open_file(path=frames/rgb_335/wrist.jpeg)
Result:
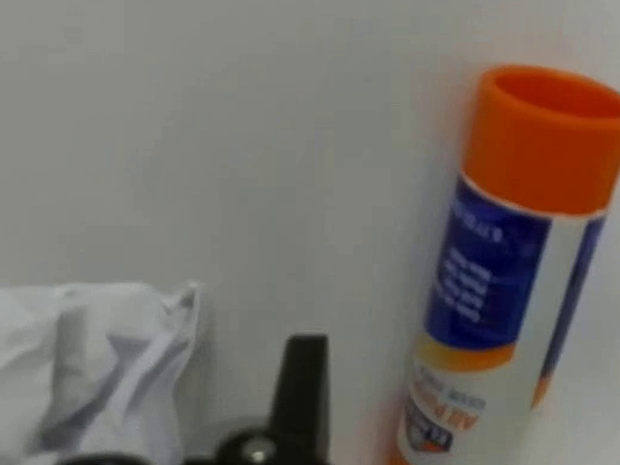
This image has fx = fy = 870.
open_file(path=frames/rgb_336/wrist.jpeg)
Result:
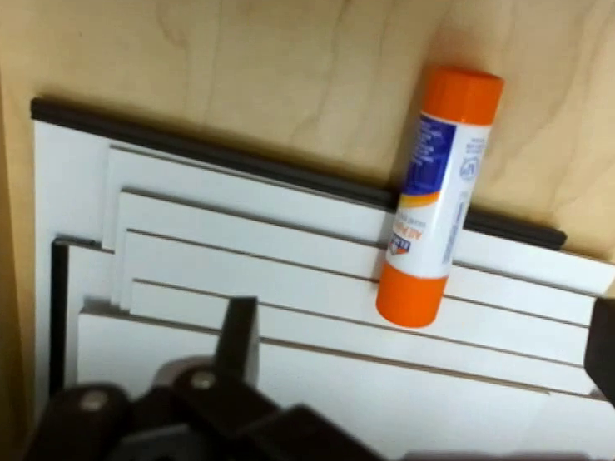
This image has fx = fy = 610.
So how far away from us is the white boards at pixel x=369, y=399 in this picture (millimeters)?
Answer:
306
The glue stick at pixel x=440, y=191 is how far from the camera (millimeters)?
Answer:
243
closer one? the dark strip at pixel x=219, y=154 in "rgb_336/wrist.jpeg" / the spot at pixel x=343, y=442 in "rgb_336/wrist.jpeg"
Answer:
spot at pixel x=343, y=442 in "rgb_336/wrist.jpeg"
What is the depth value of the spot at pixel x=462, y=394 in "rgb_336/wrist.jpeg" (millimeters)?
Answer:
304
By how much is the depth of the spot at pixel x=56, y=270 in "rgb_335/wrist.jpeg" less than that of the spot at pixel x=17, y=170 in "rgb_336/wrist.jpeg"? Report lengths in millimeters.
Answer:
95
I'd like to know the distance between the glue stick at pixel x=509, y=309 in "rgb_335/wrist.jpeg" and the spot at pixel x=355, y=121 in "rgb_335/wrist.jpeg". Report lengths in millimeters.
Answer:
43
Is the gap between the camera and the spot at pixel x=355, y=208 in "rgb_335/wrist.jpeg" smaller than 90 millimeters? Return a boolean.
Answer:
false
